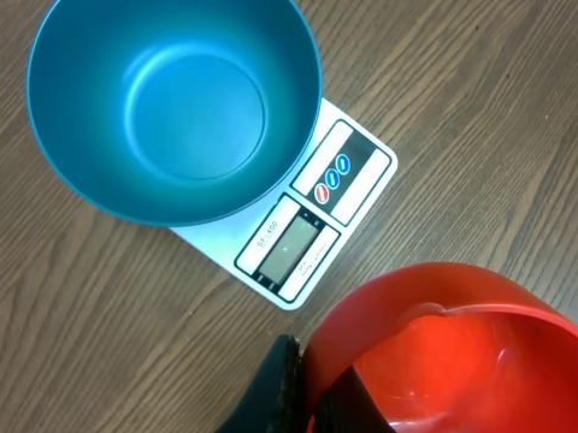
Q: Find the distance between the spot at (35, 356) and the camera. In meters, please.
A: 0.314 m.
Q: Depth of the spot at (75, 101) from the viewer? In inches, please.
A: 10.0 in.
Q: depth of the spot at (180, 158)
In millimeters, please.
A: 288 mm.
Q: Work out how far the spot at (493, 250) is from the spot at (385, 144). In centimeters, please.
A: 12.6 cm.
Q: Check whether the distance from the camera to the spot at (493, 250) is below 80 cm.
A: Yes.
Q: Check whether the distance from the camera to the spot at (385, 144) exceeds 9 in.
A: Yes.
